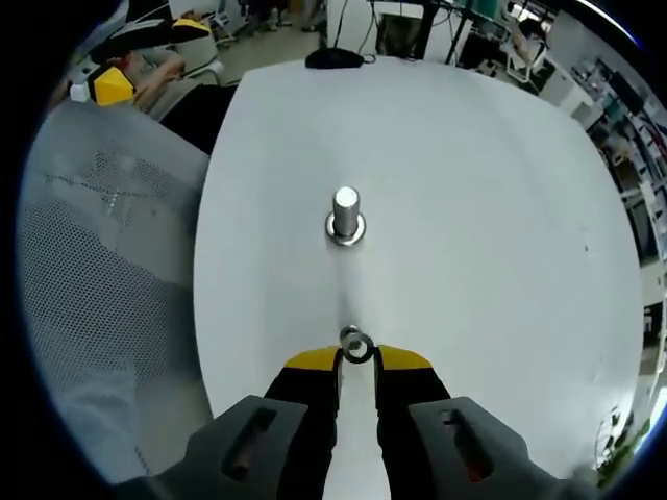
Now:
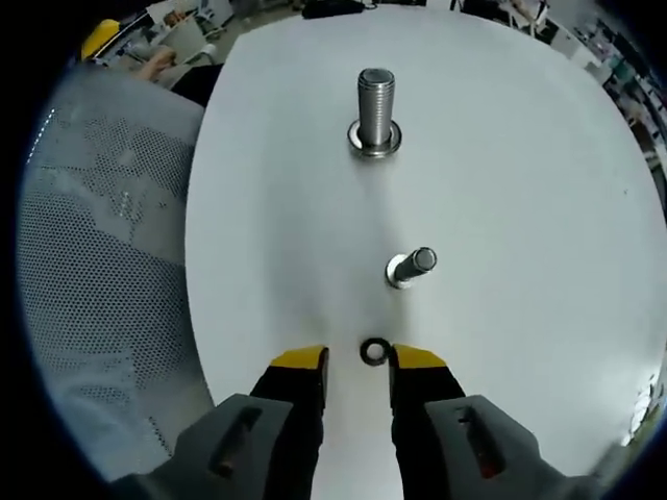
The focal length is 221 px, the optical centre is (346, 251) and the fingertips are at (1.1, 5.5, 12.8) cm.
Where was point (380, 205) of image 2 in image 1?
[345, 283]
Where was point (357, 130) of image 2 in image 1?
[332, 222]
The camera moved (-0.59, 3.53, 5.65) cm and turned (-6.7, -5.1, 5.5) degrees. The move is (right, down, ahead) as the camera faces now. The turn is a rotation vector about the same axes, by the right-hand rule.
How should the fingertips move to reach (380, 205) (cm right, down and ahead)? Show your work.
Match in image 1: (345, 283)
Lens distortion: small
Without the rotation = (345, 283) rotated by (6.7, 5.1, -5.5) degrees = (366, 256)
Shift in y = 256 - 205 = 51 px
Pixels from centre = 256 - 251 = 5 px
Depth = (focal length * move down - pixels from centre * move ahead) / shift = (221 * 3.53 - 5 * 5.65) / 51 = (780.13 - 28.25) / 51 = 751.88 / 51 = 14.7 cm
Right of the camera = (x - centre x) * depth / focal length = (380 - 346) * 14.7 / 221 = 2.3 cm
Down from the camera = (y - centre y) * depth / focal length = (205 - 251) * 14.7 / 221 = -3.1 cm
From the fingertips = (right, down, depth) - fingertips = (2.3, -3.1, 14.7) - (1.1, 5.5, 12.8) = (1.2, -8.6, 1.9) cm
Is that point where the fingertips would close? no
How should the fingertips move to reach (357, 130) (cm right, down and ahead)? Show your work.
Match in image 1: (332, 222)
Lens distortion: too large to triangulate
Depth: about 13.8 cm
Right of the camera: about 0.8 cm
Down from the camera: about -8.4 cm
From the fingertips = (right, down, depth) - fingertips = (0.8, -8.4, 13.8) - (1.1, 5.5, 12.8) = (-0.3, -13.9, 1.0) cm
Is that point where the fingertips would close? no
